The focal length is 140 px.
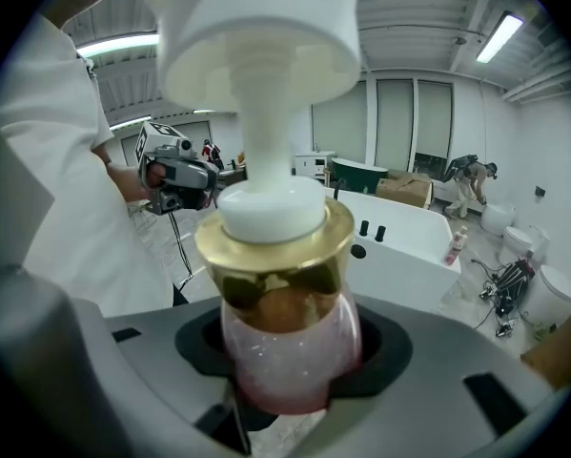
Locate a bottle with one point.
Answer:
(286, 257)

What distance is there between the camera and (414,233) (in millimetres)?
735

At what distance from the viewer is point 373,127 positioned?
2474 mm

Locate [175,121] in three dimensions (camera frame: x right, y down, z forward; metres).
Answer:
(-3.864, -3.675, 3.576)

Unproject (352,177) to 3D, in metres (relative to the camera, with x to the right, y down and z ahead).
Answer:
(1.434, -1.092, 2.810)

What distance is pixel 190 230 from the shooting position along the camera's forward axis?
7.237ft

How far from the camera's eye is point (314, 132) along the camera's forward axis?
3504 millimetres

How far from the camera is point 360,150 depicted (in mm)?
2984

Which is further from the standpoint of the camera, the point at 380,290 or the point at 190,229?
the point at 190,229

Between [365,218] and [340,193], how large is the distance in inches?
22.17

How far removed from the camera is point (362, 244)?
0.79 meters

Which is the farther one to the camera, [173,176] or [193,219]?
[193,219]

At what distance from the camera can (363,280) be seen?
0.90 m

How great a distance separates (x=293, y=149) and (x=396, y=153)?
2856mm

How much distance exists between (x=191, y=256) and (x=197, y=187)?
1878 mm

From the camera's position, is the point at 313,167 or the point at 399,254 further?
the point at 313,167

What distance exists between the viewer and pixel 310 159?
344.8cm

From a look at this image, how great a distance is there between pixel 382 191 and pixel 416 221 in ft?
3.91
